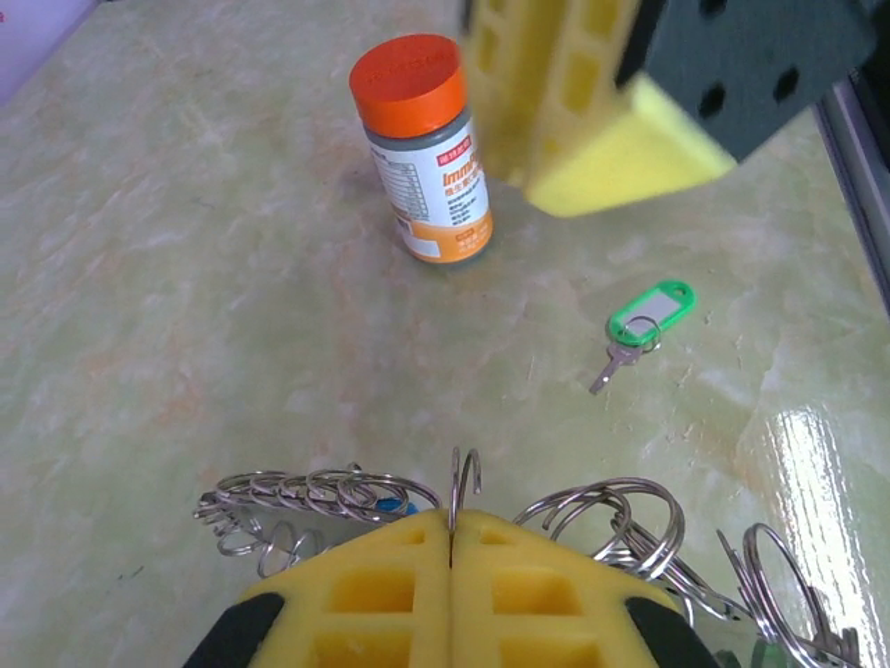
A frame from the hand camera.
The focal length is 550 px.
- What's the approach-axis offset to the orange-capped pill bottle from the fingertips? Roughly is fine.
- About 19 cm.
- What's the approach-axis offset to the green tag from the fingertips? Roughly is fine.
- About 17 cm.
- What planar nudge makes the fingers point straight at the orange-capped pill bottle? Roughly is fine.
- 1 cm left, 2 cm up.
